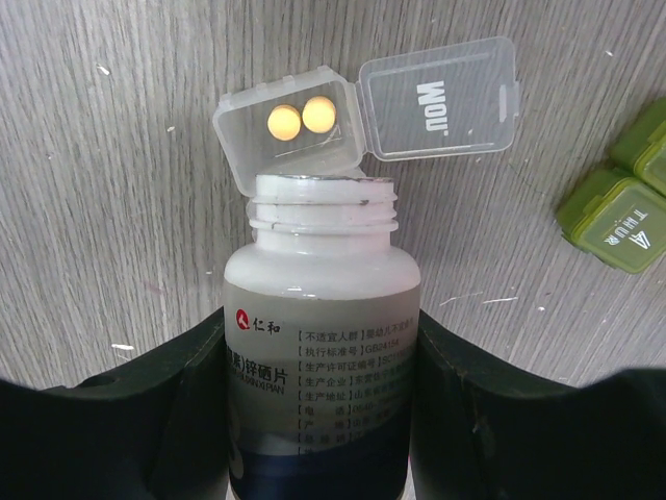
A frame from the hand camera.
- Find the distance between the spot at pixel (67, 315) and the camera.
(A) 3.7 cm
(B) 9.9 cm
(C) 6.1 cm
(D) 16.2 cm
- (D)
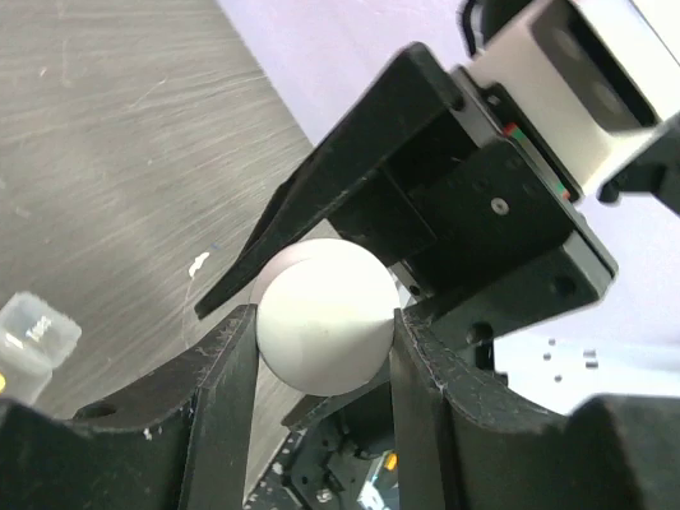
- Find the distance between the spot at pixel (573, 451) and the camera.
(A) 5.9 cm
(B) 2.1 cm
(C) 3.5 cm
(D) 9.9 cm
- (C)
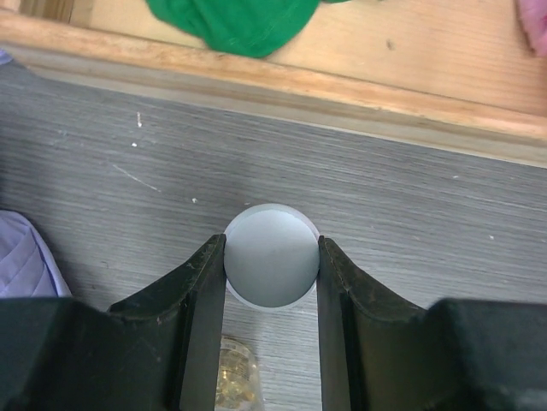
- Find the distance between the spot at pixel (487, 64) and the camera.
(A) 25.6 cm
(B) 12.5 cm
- (A)
